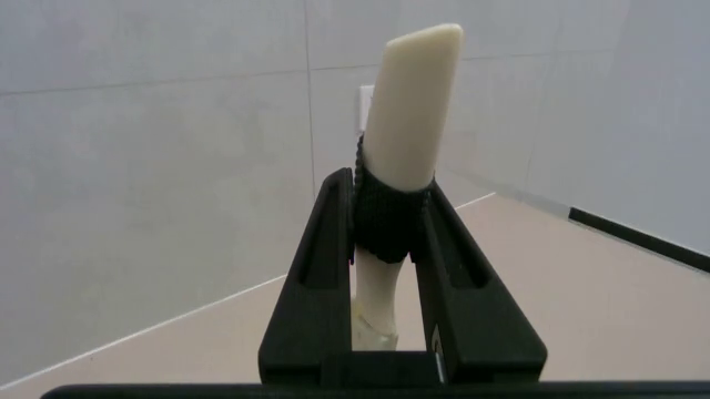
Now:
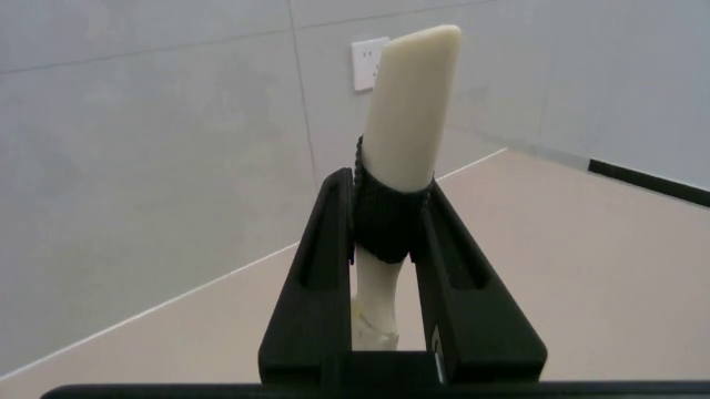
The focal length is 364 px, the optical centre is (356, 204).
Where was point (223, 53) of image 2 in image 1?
[242, 88]
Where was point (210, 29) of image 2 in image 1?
[232, 65]
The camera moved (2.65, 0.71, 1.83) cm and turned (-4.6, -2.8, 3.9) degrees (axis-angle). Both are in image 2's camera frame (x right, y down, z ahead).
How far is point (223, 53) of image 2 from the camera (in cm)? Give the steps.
In image 1: (242, 88)
Lens distortion: small
Corrected for the turn = (242, 88) rotated by (4.6, 2.8, -3.9) degrees = (250, 65)
Parallax in x = 250 - 223 = 27 px
Pixels from centre = 250 - 356 = -106 px
Depth = (focal length × move right - pixels from centre × move ahead) / parallax = (364 × 2.65 - (-106) × 1.83) / 27 = (964.6 - (-193.98)) / 27 = 1158.58 / 27 = 42.9 cm
